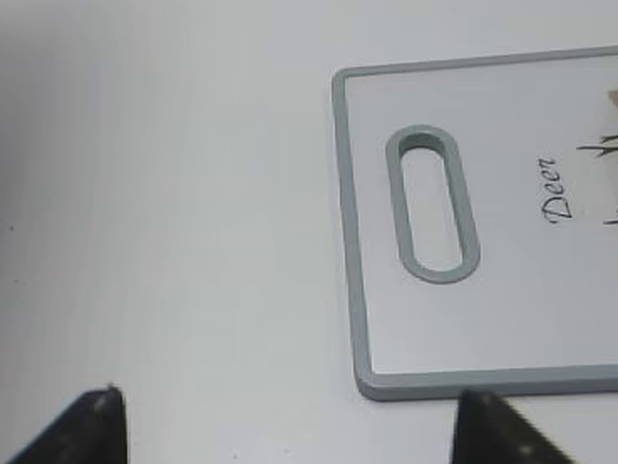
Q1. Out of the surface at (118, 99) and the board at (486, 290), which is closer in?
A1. The board at (486, 290).

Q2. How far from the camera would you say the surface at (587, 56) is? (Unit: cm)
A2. 51.6 cm.

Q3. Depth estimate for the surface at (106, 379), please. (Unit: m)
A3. 0.393 m.

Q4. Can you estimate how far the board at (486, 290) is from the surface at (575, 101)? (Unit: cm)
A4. 15.1 cm.

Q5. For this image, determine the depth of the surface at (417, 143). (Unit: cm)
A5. 47.7 cm.

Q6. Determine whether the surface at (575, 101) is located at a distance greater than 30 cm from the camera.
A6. Yes.

